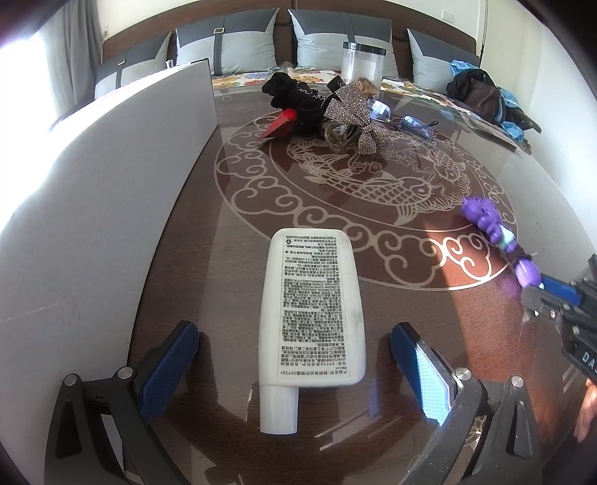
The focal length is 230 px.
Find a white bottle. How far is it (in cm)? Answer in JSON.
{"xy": [312, 310], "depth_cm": 10.2}
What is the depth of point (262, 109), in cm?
29.6
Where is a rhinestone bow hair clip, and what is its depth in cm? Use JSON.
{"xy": [355, 112], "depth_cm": 16.8}
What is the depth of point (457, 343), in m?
0.10
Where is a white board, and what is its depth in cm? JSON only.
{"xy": [112, 187], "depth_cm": 8.7}
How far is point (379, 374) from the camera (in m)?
0.10
